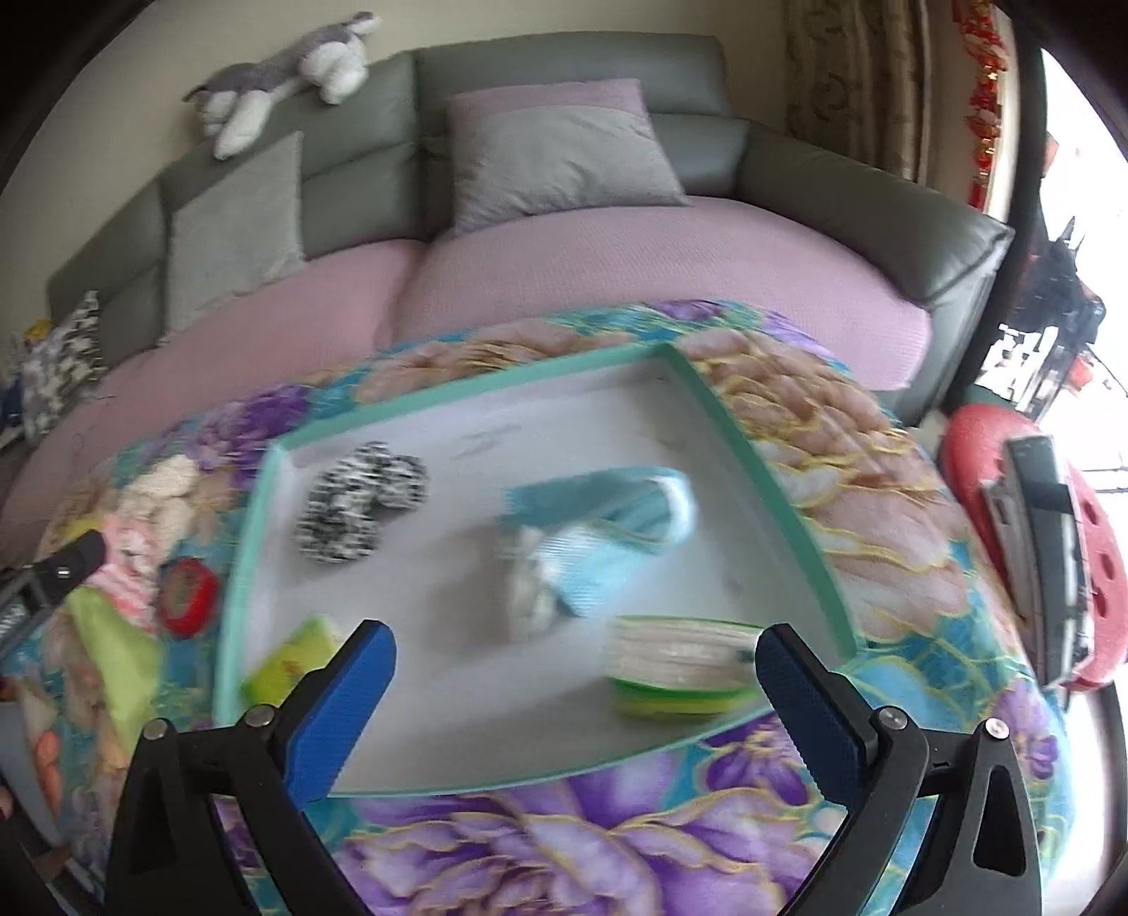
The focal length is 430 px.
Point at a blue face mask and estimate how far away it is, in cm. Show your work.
Pixel: (600, 521)
Edges: (512, 562), (691, 530)
Apparent span = sqrt((691 - 512)**2 + (562 - 530)**2) = 182 px
Physical span ~ 6.9 cm
Depth = focal length * physical span / apparent span = 430 * 6.9 / 182 = 16.3 cm
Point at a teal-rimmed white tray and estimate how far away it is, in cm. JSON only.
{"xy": [758, 470], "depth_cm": 20.8}
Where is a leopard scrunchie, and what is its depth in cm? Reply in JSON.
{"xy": [359, 500], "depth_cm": 20.7}
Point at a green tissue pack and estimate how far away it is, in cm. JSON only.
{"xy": [292, 663], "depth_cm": 16.0}
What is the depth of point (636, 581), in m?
0.200
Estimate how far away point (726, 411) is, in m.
0.231
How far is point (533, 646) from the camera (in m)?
0.185
